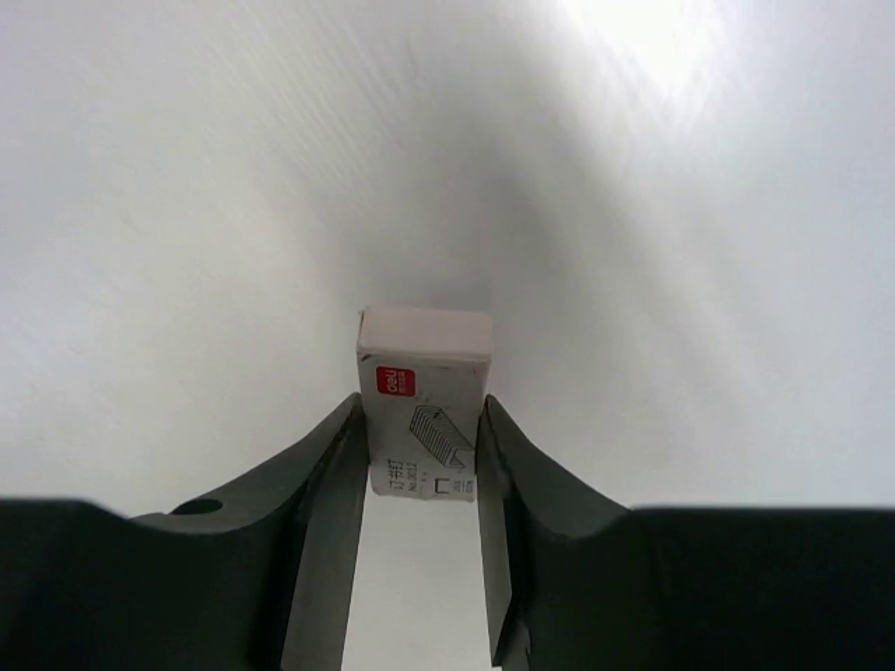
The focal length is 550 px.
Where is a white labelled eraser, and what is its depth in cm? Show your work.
Location: (424, 359)
Edges: (363, 399), (481, 407)
Size in the image = sqrt((481 - 363)**2 + (407 - 399)**2) = 118 px
Real size ~ 2.8 cm
Distance = focal length * real size / size in the image = 550 * 2.8 / 118 = 13.1 cm
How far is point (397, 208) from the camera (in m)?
0.21
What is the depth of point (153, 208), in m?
0.23
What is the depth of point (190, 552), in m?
0.05
